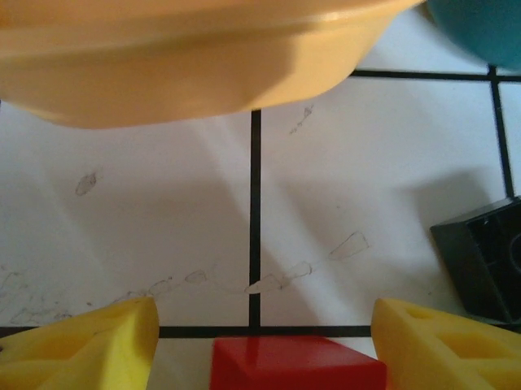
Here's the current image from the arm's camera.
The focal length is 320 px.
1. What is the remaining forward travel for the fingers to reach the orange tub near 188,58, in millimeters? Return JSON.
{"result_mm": 8}
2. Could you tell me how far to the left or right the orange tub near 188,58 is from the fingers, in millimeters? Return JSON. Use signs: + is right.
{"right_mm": -17}
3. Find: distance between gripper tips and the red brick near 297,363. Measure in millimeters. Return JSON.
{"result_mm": 20}
